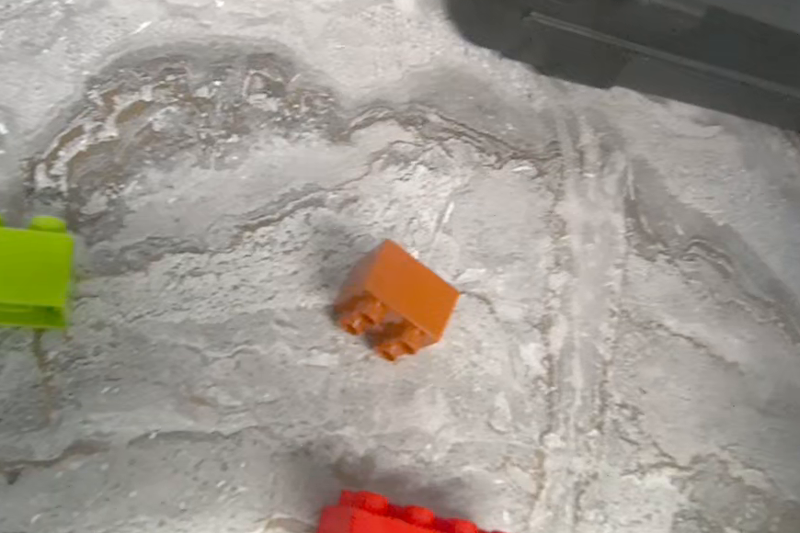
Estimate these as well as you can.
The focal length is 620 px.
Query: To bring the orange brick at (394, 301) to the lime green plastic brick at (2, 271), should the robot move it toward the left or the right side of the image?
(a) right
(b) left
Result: (b)
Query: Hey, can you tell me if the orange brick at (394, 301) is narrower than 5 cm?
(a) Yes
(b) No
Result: (a)
